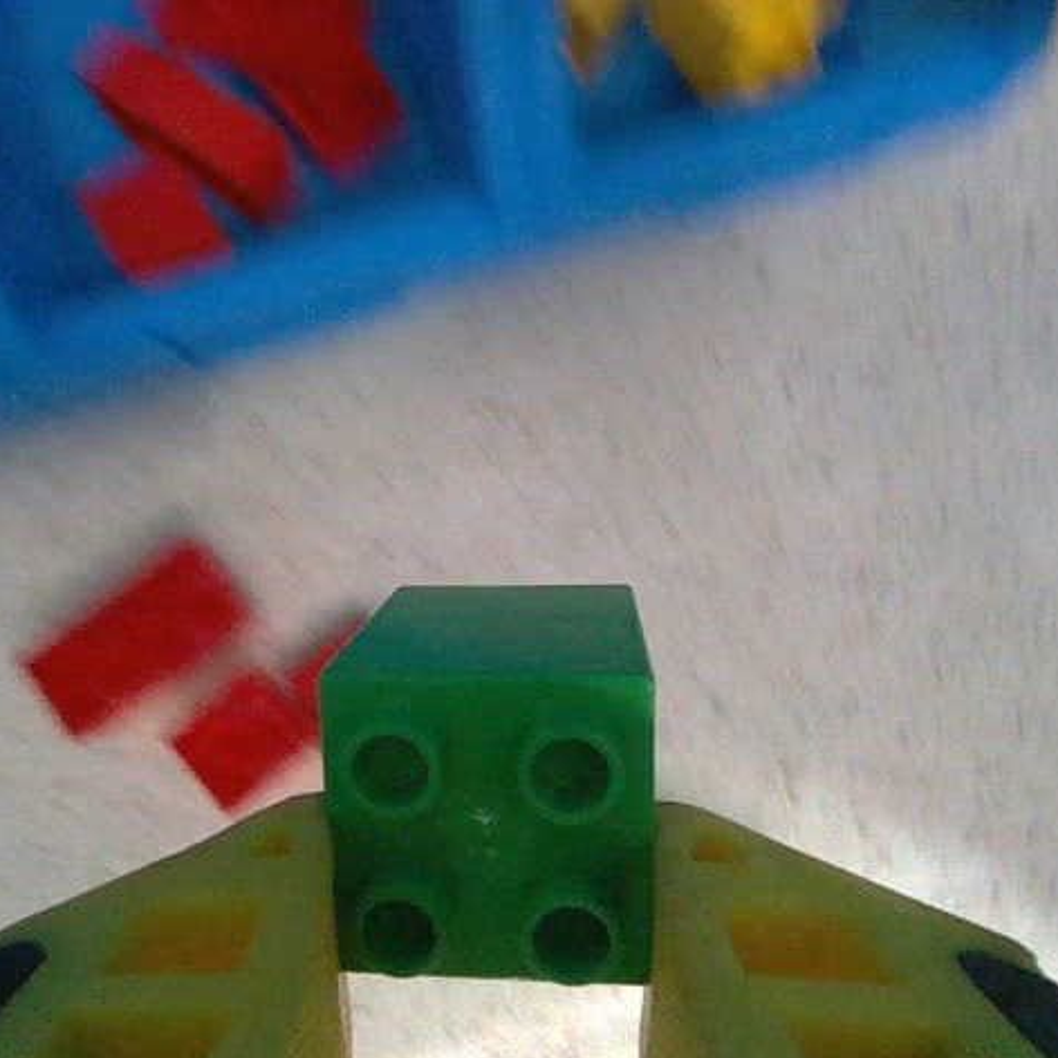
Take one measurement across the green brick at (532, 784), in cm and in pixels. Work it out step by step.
True span ≈ 3.1 cm
Opposite edges: (326, 784), (653, 784)
Apparent span = 653 − 326 = 327 px
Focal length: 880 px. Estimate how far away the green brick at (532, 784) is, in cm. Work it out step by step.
Depth = focal length × true span / apparent span = 880 × 3.1 / 327 = 8.3 cm
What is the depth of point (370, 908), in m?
0.082
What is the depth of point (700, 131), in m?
0.245
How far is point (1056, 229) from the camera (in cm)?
30.0
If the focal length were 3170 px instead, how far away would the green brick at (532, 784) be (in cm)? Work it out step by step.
Depth = focal length × true span / apparent span = 3170 × 3.1 / 327 = 30.1 cm
